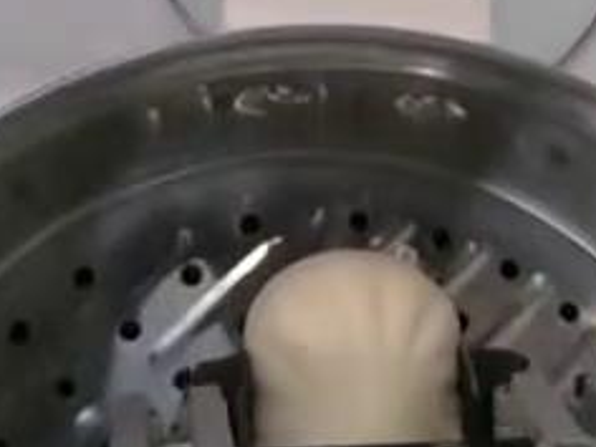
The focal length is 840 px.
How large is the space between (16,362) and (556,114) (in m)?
0.16

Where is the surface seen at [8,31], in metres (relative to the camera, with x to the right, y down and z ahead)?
(-0.151, -0.101, 0.437)

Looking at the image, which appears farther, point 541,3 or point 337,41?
point 541,3

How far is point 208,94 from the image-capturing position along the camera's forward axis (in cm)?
21.6

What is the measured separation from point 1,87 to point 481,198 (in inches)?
11.05

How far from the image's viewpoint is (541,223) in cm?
24.6

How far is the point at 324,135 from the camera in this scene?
23.3 centimetres

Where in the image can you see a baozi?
(354, 352)

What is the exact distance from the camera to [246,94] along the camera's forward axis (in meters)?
0.22

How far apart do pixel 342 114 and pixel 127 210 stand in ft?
0.22

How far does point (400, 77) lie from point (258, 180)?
53 mm

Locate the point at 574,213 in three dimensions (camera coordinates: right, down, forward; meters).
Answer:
(0.077, -0.003, 0.231)

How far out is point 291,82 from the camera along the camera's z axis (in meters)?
0.22

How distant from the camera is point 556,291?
260 mm

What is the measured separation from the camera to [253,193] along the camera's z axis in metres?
0.24

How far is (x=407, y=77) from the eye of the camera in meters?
0.22
